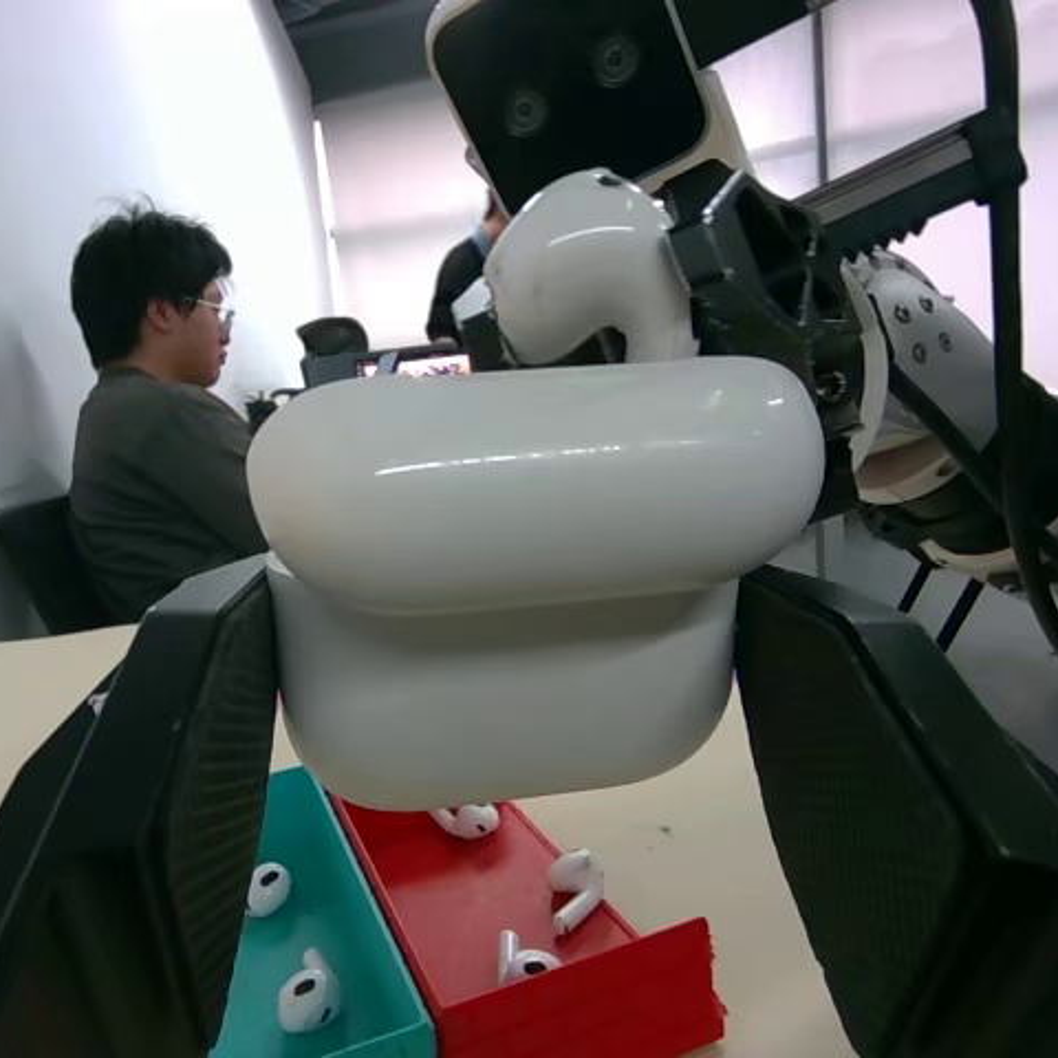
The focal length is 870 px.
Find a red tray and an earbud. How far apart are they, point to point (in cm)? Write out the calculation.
Red tray: pixel (629, 992), depth: about 21.5 cm
Earbud: pixel (309, 997), depth: about 24.7 cm
Difference across the image: about 8.6 cm
Depth difference = 24.7 - 21.5 = 3.2 cm
Total distance = sqrt(difference across the image^2 + depth difference^2) = sqrt(8.6^2 + 3.2^2) = 9.2 cm
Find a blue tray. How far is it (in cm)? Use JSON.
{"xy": [344, 931], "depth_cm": 28.7}
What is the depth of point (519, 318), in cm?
11.6
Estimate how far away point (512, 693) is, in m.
0.090
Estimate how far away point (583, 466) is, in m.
0.078
